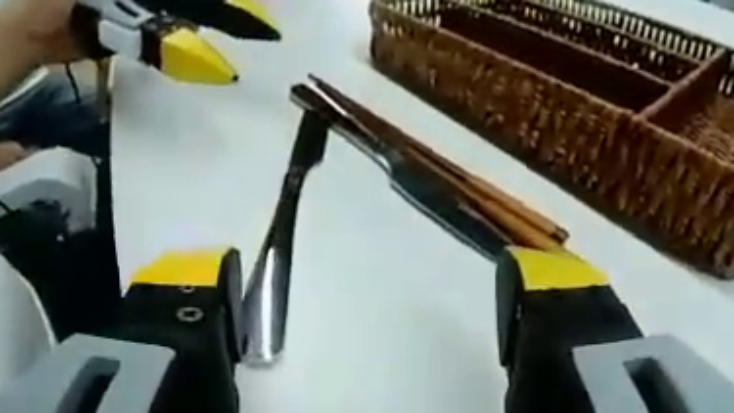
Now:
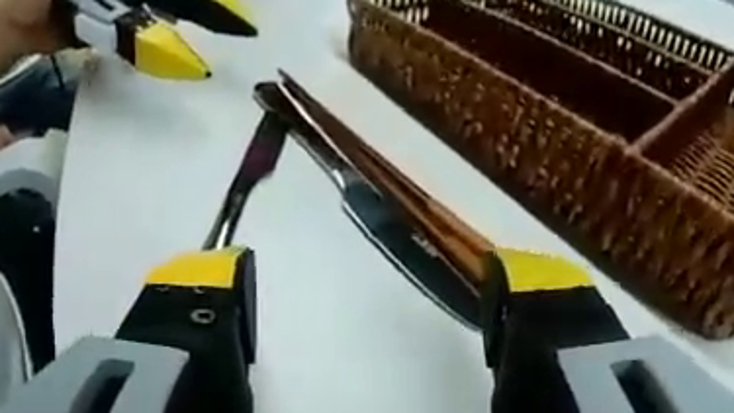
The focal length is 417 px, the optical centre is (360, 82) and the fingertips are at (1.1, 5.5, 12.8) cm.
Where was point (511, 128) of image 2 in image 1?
[531, 114]
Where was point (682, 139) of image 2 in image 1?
[679, 122]
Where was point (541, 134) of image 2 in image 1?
[557, 116]
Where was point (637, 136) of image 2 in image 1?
[641, 108]
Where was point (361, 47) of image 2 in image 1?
[384, 52]
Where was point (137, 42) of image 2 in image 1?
[164, 46]
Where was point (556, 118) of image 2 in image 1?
[571, 100]
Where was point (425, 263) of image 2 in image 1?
[472, 224]
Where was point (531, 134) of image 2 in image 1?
[548, 117]
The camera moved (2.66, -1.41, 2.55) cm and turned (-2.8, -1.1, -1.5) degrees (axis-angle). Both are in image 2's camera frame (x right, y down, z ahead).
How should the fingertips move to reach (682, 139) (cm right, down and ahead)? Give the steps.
In image 1: (679, 122)
Lens distortion: too large to triangulate
Depth ≈ 18.7 cm
Right of the camera ≈ 18.7 cm
Down from the camera ≈ 3.3 cm
Offset = (right, down, depth) - fingertips = (18.7, 3.3, 18.7) - (1.1, 5.5, 12.8) = (17.6, -2.2, 5.9) cm
If I closed now, would that point be between the fingertips? no
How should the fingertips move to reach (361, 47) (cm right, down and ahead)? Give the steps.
In image 1: (384, 52)
Lens distortion: small
Without the rotation = (384, 52) rotated by (2.8, 1.1, 1.5) degrees = (393, 32)
Disparity in x = 393 - 361 = 32 px
Pixels from centre = 393 - 360 = 33 px
Depth = (focal length × move right - pixels from centre × move ahead) / disparity = (417 × 2.66 - 33 × 2.55) / 32 = (1109.22 - 84.15) / 32 = 1025.07 / 32 = 32.0 cm
Right of the camera = (x - centre x) × depth / focal length = (361 - 360) × 32.0 / 417 = 0.1 cm
Down from the camera = (y - centre y) × depth / focal length = (47 - 82) × 32.0 / 417 = -2.7 cm
Offset = (right, down, depth) - fingertips = (0.1, -2.7, 32.0) - (1.1, 5.5, 12.8) = (-1.0, -8.2, 19.2) cm
If I closed now, would that point be between the fingertips? no
